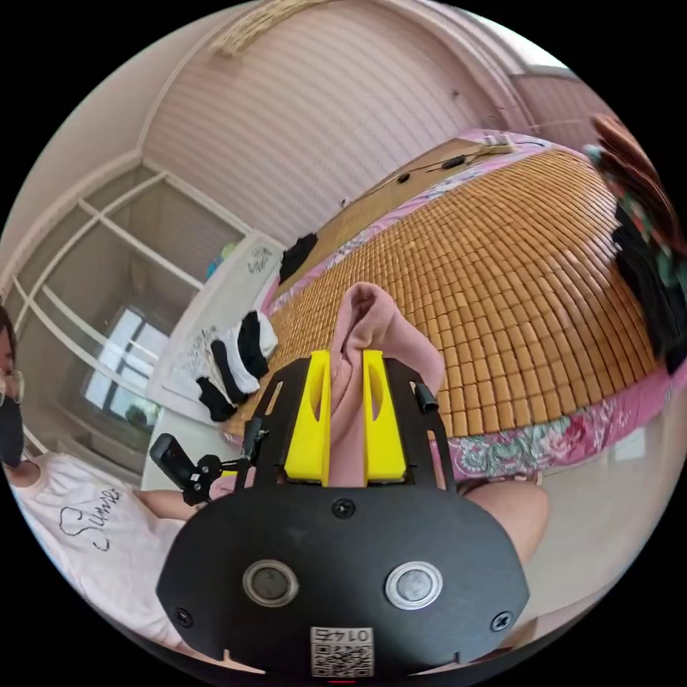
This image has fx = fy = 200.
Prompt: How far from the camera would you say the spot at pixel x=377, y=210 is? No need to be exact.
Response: ~991 millimetres

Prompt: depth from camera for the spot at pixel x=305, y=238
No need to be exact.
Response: ~1624 millimetres

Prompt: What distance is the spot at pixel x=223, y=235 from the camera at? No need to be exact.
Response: ~1716 millimetres

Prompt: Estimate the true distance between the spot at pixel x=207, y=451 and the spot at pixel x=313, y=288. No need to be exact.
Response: ~1310 millimetres

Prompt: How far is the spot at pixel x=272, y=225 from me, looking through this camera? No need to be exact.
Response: ~1723 millimetres

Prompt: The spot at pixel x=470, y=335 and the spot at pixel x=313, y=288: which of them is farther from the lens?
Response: the spot at pixel x=313, y=288

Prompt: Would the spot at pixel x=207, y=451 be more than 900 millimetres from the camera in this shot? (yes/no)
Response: yes

